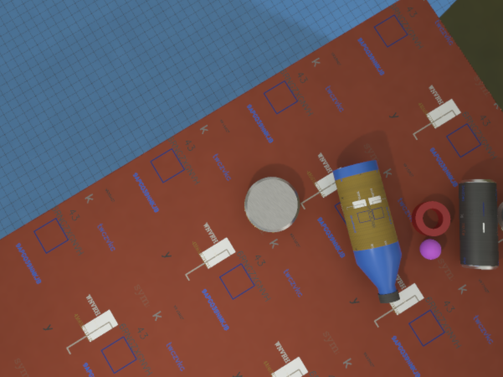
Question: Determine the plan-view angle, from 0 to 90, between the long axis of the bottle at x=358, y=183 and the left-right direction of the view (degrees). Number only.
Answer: 76

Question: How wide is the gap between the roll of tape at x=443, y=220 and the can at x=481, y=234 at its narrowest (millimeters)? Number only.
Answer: 13

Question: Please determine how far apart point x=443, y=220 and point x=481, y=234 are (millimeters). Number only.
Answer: 58

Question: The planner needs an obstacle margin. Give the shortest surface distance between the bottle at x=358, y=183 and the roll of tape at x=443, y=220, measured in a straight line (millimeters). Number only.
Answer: 42

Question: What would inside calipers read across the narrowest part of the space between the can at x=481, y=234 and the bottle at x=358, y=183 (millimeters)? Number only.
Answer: 96

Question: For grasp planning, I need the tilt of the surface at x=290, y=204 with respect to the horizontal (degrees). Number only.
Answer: 0

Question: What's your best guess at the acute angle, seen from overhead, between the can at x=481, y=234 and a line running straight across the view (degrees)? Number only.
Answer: 89

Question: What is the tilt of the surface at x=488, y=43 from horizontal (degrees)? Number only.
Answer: 90

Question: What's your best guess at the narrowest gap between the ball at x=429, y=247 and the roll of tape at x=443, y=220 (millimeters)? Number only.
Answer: 5

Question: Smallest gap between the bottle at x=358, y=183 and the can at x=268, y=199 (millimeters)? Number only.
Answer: 60

